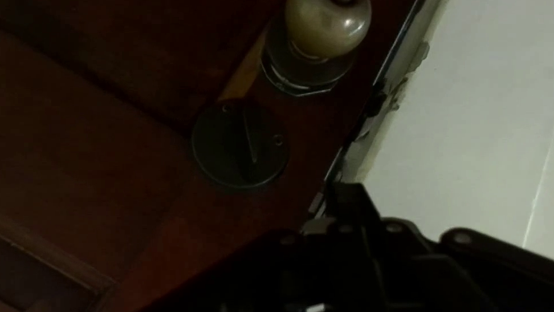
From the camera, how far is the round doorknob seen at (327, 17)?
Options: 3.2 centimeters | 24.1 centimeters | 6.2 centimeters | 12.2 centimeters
24.1 centimeters

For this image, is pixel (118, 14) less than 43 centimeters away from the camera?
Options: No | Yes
Yes

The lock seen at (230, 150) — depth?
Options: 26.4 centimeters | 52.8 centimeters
26.4 centimeters

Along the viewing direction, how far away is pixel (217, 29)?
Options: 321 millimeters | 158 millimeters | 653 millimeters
321 millimeters

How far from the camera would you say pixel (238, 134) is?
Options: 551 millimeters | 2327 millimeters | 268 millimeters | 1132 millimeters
268 millimeters

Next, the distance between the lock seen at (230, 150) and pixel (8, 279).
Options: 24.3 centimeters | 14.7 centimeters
14.7 centimeters

